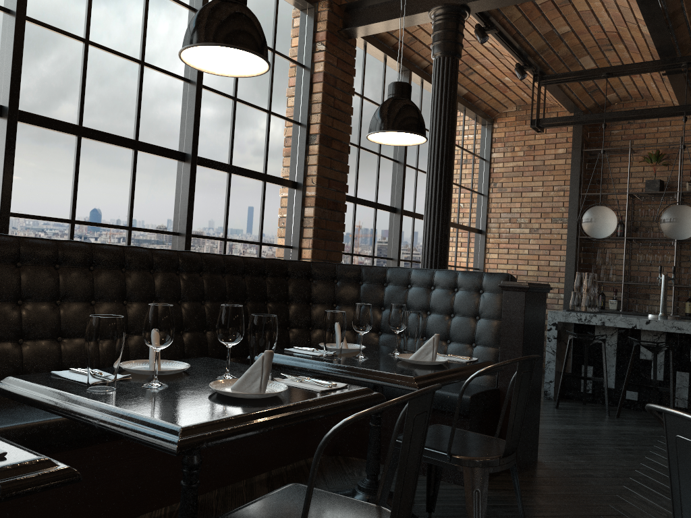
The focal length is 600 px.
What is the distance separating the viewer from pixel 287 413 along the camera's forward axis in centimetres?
162

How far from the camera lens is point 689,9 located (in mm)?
5140

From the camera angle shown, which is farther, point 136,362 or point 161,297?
point 161,297

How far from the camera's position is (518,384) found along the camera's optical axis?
2.31 metres

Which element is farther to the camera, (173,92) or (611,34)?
(611,34)

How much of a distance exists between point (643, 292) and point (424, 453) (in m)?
6.42

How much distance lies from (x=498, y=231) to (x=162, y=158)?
559 cm

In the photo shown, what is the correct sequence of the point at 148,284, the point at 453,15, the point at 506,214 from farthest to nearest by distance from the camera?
the point at 506,214 → the point at 453,15 → the point at 148,284

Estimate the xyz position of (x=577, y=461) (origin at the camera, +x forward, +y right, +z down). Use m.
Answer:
(3.93, 1.53, 1.33)

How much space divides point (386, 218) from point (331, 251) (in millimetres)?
1300

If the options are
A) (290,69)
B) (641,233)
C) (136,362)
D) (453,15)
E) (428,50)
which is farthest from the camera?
(641,233)

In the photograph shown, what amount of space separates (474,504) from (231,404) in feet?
3.76

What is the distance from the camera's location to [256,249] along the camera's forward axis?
482 cm

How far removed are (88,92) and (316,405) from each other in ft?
9.00

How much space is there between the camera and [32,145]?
10.9ft

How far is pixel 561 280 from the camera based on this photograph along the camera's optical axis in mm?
7941

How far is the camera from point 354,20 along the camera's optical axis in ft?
17.2

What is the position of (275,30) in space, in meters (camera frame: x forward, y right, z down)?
(4.89, -0.57, -1.87)

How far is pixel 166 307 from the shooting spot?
176 cm

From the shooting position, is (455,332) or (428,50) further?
(428,50)

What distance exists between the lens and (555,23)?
18.8 feet

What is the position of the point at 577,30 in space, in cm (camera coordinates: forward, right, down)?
(591, 230, -226)

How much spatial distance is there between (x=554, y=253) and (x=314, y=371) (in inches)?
248
